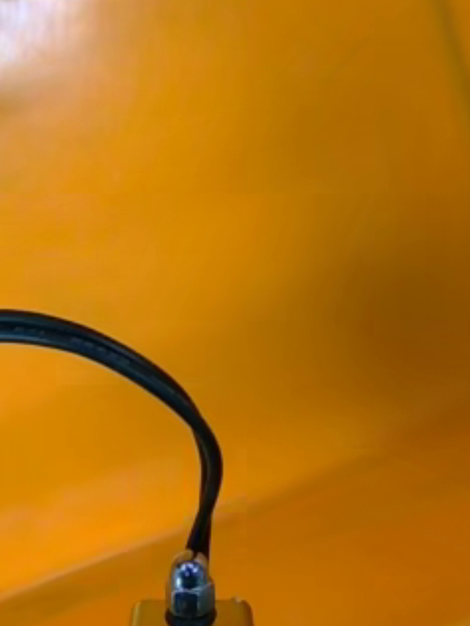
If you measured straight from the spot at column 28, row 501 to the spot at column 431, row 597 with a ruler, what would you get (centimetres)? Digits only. 11.5
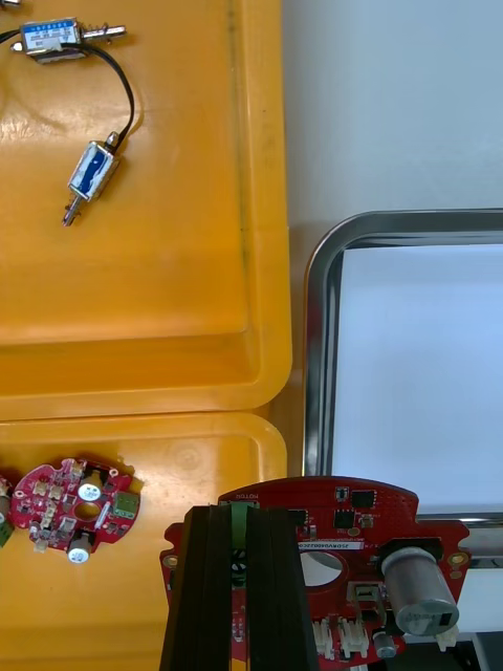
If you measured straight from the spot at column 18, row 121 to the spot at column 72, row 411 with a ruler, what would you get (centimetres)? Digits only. 16.7
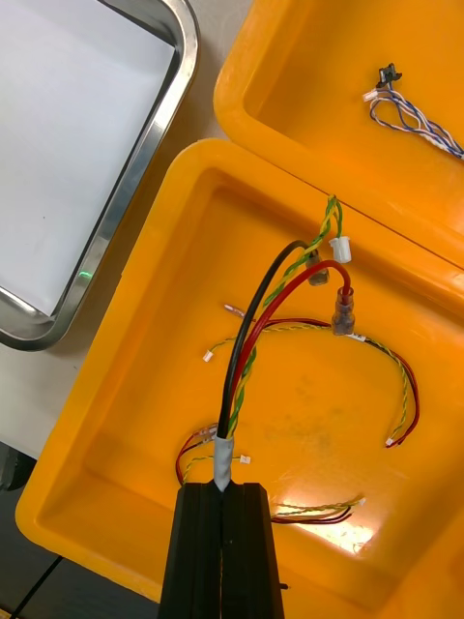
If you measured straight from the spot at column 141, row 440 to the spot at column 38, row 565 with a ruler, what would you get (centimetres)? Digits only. 116.3
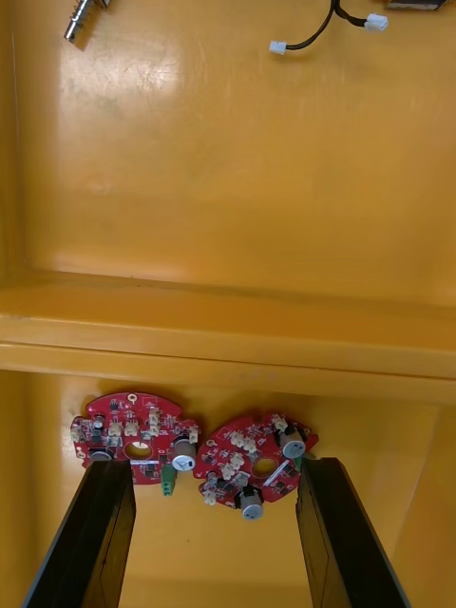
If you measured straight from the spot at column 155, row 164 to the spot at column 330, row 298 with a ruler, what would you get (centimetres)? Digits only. 13.8
